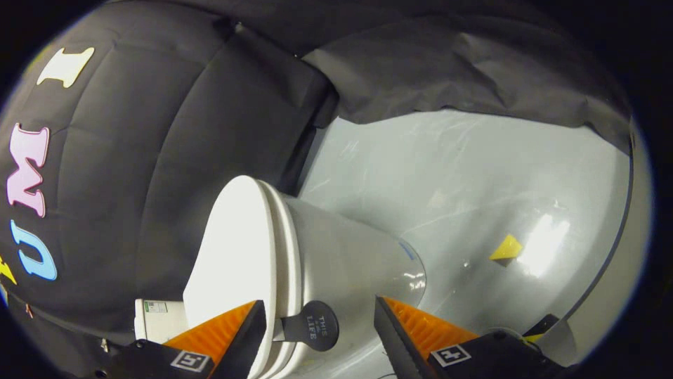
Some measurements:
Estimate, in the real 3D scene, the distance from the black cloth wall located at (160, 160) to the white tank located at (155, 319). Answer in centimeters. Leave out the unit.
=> 55.6
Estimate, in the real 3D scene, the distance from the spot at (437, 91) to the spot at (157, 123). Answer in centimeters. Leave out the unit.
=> 85.6
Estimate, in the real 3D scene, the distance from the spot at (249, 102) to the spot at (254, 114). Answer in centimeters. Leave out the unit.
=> 6.0
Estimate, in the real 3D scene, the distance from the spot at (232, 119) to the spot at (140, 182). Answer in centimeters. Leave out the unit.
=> 40.7
